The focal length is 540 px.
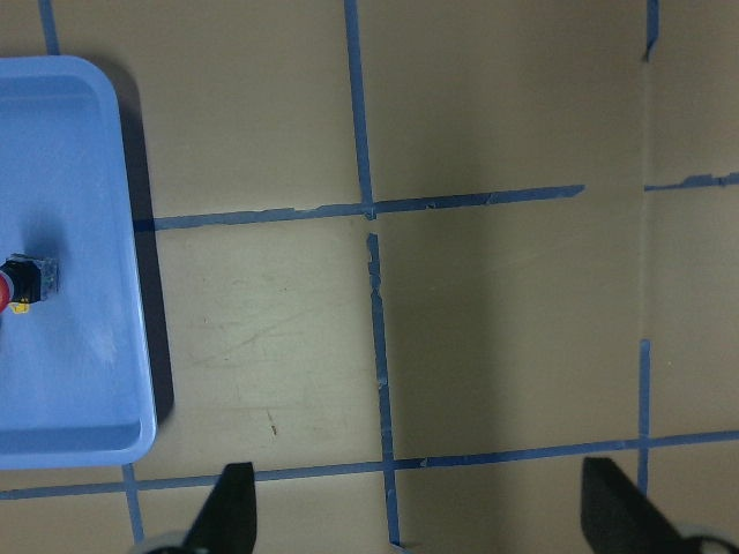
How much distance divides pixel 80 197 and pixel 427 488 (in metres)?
0.401

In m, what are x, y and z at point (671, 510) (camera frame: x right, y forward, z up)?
(0.290, 0.518, -0.225)

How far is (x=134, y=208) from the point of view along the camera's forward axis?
0.448m

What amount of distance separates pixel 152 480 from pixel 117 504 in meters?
0.042

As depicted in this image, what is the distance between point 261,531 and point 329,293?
0.239 metres

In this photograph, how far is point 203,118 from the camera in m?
0.438

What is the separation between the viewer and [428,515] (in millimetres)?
509

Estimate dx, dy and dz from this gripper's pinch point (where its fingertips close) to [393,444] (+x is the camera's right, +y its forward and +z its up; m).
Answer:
(0.006, 0.334, -0.096)

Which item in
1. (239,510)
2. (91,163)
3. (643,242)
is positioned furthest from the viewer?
(643,242)

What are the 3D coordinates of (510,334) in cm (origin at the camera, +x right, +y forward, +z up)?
(12.4, 48.0, -4.9)

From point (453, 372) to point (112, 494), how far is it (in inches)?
13.15

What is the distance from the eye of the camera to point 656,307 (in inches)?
18.92

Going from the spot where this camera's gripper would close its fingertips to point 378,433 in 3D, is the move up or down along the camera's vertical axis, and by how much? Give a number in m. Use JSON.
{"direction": "down", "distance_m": 0.084}

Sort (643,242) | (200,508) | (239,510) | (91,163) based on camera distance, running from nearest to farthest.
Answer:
(239,510) → (91,163) → (643,242) → (200,508)

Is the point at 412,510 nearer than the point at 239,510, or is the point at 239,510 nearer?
the point at 239,510

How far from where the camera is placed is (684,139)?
45.5cm

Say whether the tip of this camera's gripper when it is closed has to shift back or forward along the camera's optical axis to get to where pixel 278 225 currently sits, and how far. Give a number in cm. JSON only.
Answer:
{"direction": "forward", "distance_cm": 29.5}

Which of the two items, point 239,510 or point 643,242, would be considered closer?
point 239,510

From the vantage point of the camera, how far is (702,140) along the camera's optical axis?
45.5cm

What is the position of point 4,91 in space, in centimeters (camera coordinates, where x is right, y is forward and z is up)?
(-29.2, 42.2, 14.9)

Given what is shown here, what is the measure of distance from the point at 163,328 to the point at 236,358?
68 mm

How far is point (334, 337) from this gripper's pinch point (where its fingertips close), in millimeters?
318

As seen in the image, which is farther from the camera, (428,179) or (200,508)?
(200,508)

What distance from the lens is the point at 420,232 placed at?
1.511 ft

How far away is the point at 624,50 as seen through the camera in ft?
1.443

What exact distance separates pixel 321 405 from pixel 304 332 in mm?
70

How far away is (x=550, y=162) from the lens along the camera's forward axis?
0.454 meters
